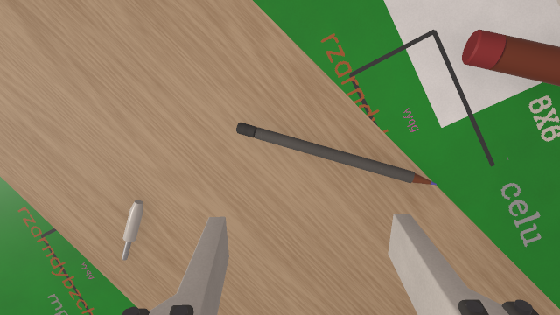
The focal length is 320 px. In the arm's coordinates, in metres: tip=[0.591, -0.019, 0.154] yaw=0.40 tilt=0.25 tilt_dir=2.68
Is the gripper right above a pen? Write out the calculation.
Pen: pixel (332, 154)
Where the gripper would land: (315, 199)
Offset right in the image ≈ 0.010 m
Offset up in the image ≈ 0.032 m
Image right, in the arm's axes = (cos(yaw), sin(yaw)) = (cos(0.40), sin(0.40)) = (0.921, 0.389)
Image up, in the arm's axes = (-sin(yaw), cos(yaw)) = (-0.389, 0.921)
Move = offset right * image right + offset up * image up = 0.010 * (0.921, 0.389) + 0.032 * (-0.389, 0.921) = (-0.003, 0.033) m
New position = tip + move = (0.591, -0.019) + (-0.003, 0.033) = (0.588, 0.014) m
Length of the move = sqrt((-0.003)^2 + 0.033^2) = 0.033 m
Lined up (within 0.02 m)? 0.033 >= 0.02, so no
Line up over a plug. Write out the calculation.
Plug: pixel (132, 226)
Where the gripper would land: (315, 199)
Offset right in the image ≈ -0.127 m
Offset up in the image ≈ -0.021 m
Image right, in the arm's axes = (cos(yaw), sin(yaw)) = (cos(0.40), sin(0.40)) = (0.921, 0.389)
Image up, in the arm's axes = (-sin(yaw), cos(yaw)) = (-0.389, 0.921)
Move = offset right * image right + offset up * image up = -0.127 * (0.921, 0.389) + (-0.021) * (-0.389, 0.921) = (-0.109, -0.069) m
New position = tip + move = (0.591, -0.019) + (-0.109, -0.069) = (0.482, -0.088) m
Length of the move = sqrt((-0.109)^2 + (-0.069)^2) = 0.129 m
Lined up before the move (within 0.02 m)? 0.129 >= 0.02, so no
